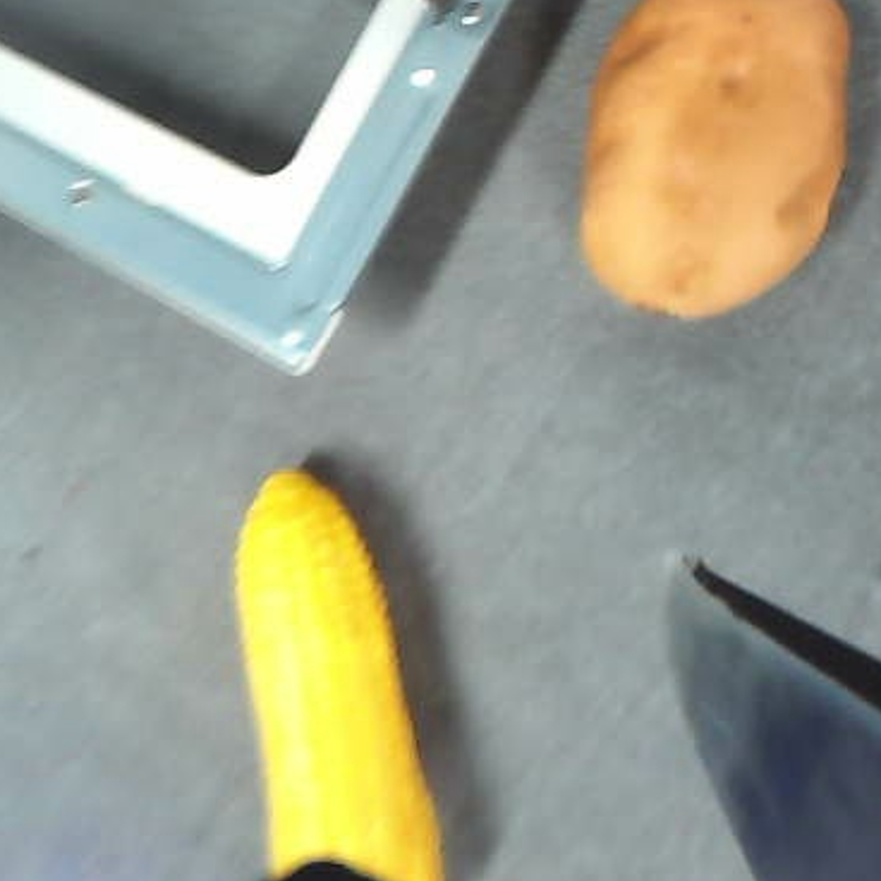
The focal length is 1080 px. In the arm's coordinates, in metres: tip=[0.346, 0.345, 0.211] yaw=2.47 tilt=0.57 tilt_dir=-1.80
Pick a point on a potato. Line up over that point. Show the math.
Potato: pixel (714, 159)
Going straight down, the gripper lands at: (477, 550)
Gap right in the picture ≈ 0.063 m
Gap up in the picture ≈ 0.095 m
Picture right, in the arm's axes = (cos(yaw), sin(yaw)) = (cos(2.47), sin(2.47)) = (-0.783, 0.622)
Picture up, in the arm's axes = (-sin(yaw), cos(yaw)) = (-0.622, -0.783)
Move = gap right * picture right + gap up * picture up = 0.063 * (-0.783, 0.622) + 0.095 * (-0.622, -0.783) = (-0.108, -0.035) m
New position = tip + move = (0.346, 0.345) + (-0.108, -0.035) = (0.238, 0.310) m
Length of the move = sqrt((-0.108)^2 + (-0.035)^2) = 0.114 m
Lined up before moving (within 0.02 m)? 0.114 >= 0.02, so no
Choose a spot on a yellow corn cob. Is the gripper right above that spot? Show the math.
Yellow corn cob: pixel (348, 796)
Going straight down, the gripper lands at: (477, 550)
Gap right in the picture ≈ -0.031 m
Gap up in the picture ≈ -0.063 m
Picture right, in the arm's axes = (cos(yaw), sin(yaw)) = (cos(2.47), sin(2.47)) = (-0.783, 0.622)
Picture up, in the arm's axes = (-sin(yaw), cos(yaw)) = (-0.622, -0.783)
Move = gap right * picture right + gap up * picture up = -0.031 * (-0.783, 0.622) + (-0.063) * (-0.622, -0.783) = (0.063, 0.030) m
New position = tip + move = (0.346, 0.345) + (0.063, 0.030) = (0.409, 0.375) m
Length of the move = sqrt(0.063^2 + 0.030^2) = 0.070 m
Lined up (within 0.02 m)? 0.070 >= 0.02, so no
